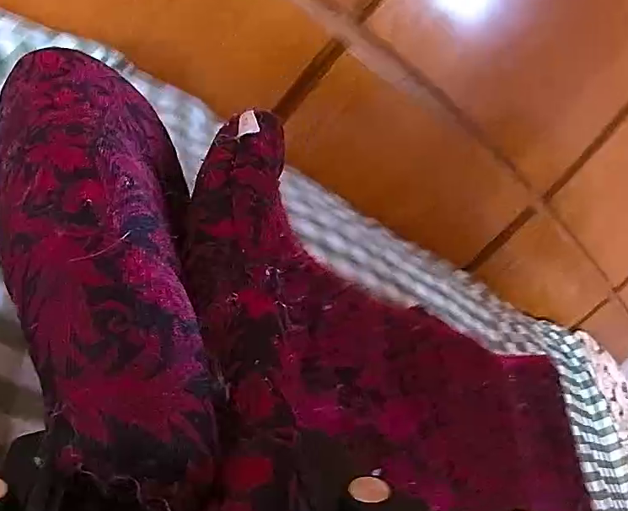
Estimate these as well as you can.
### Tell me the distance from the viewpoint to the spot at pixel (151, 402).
Approx. 3.3 inches.

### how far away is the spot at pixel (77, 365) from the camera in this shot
Approx. 3.4 inches.

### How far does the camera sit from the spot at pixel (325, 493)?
Approx. 3.1 inches.

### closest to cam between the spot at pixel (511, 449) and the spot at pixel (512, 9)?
The spot at pixel (511, 449).

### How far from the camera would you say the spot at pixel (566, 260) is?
Approx. 33.5 inches.

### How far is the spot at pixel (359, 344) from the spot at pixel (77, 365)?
Approx. 6.9 inches.

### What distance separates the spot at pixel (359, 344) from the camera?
Approx. 9.8 inches.

